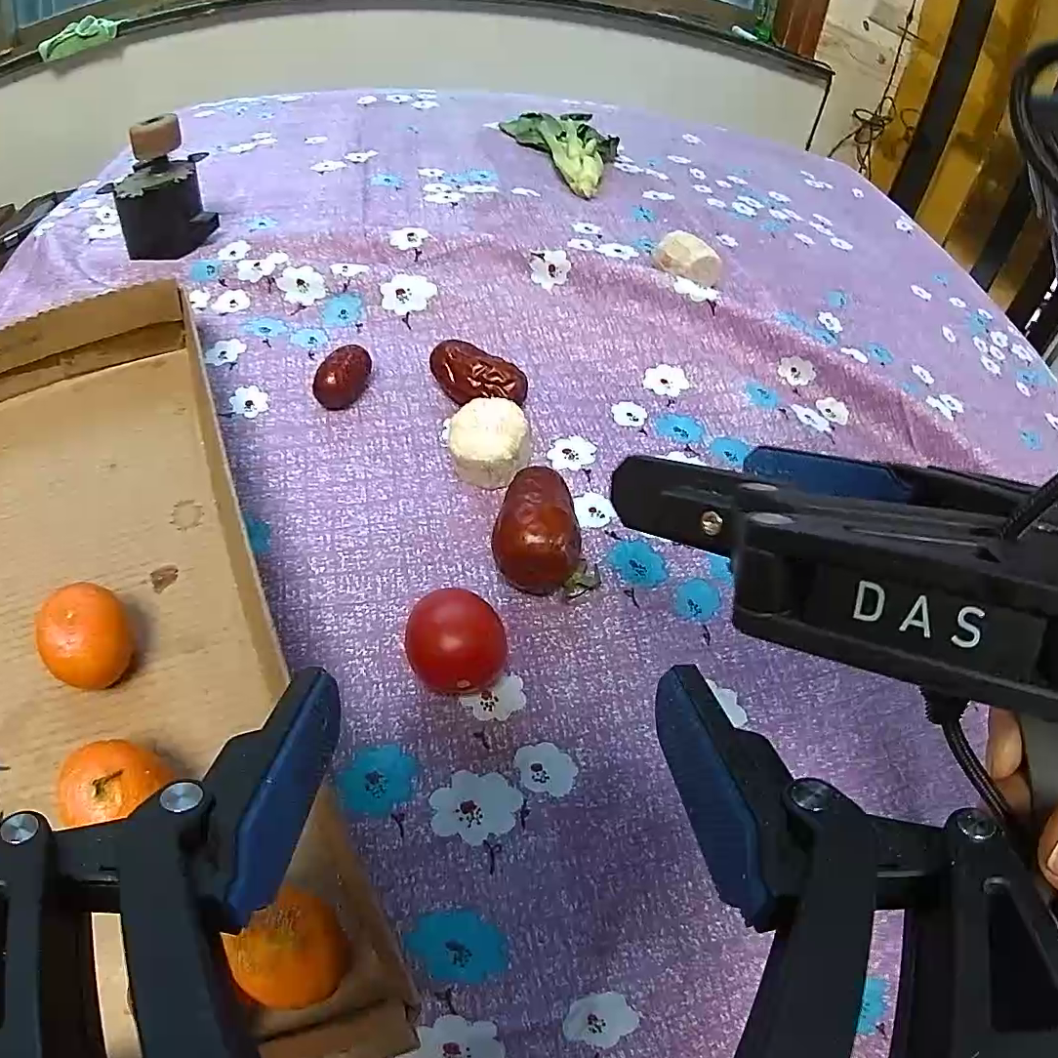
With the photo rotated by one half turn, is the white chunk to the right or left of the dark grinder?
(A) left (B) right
A
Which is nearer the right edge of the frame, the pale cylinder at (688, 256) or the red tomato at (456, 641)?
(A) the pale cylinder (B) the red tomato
A
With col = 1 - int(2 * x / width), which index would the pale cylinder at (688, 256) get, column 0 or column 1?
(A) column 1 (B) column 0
B
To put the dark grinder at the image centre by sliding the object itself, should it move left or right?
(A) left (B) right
B
